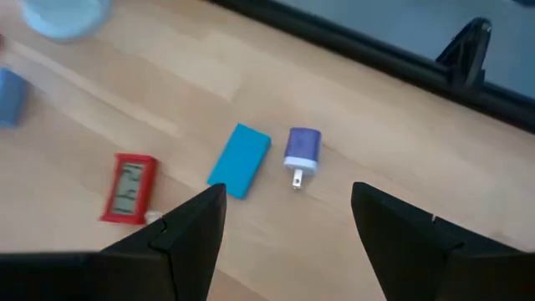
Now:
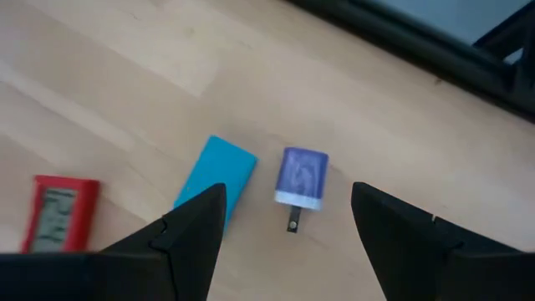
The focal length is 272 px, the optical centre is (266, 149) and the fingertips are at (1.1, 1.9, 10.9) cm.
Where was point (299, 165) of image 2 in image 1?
[300, 139]
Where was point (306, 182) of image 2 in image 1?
[305, 150]
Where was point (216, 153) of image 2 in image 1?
[241, 136]
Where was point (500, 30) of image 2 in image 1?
[448, 49]
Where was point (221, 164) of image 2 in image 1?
[245, 143]
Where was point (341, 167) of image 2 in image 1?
[335, 146]
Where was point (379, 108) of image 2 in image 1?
[360, 103]
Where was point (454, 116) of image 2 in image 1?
[417, 108]
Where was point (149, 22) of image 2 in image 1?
[193, 50]
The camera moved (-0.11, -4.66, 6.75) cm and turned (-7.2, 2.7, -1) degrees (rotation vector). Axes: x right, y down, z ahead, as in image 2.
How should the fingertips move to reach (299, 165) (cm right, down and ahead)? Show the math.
Match in image 1: (300, 139)
Lens distortion: small
With the camera's turn undone = (300, 139) rotated by (7.2, -2.7, 1) degrees = (288, 105)
Parallax in y = 105 - 165 = -60 px
Pixels from centre = 105 - 149 = -44 px
Depth = (focal length × move down - pixels from centre × move ahead) / parallax = (272 × (-4.66) - (-44) × 6.75) / (-60) = (-1267.52 - (-297)) / (-60) = -970.52 / (-60) = 16.2 cm
Right of the camera = (x - centre x) × depth / focal length = (299 - 266) × 16.2 / 272 = 2.0 cm
Down from the camera = (y - centre y) × depth / focal length = (165 - 149) × 16.2 / 272 = 1.0 cm
Offset = (right, down, depth) - fingertips = (2.0, 1.0, 16.2) - (1.1, 1.9, 10.9) = (0.9, -0.9, 5.3) cm
Is that point where the fingertips would close? no
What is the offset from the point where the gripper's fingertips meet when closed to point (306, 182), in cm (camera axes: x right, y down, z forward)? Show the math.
Match in image 1: (305, 150)
Lens distortion: small
With the camera's turn undone = (305, 150) rotated by (7.2, -2.7, 1) degrees = (292, 116)
Parallax in y = 116 - 182 = -66 px
Pixels from centre = 116 - 149 = -33 px
Depth = (focal length × move down - pixels from centre × move ahead) / parallax = (272 × (-4.66) - (-33) × 6.75) / (-66) = (-1267.52 - (-222.75)) / (-66) = -1044.77 / (-66) = 15.8 cm
Right of the camera = (x - centre x) × depth / focal length = (306 - 266) × 15.8 / 272 = 2.3 cm
Down from the camera = (y - centre y) × depth / focal length = (182 - 149) × 15.8 / 272 = 1.9 cm
Offset = (right, down, depth) - fingertips = (2.3, 1.9, 15.8) - (1.1, 1.9, 10.9) = (1.2, 0.0, 4.9) cm
Is that point where the fingertips would close? no
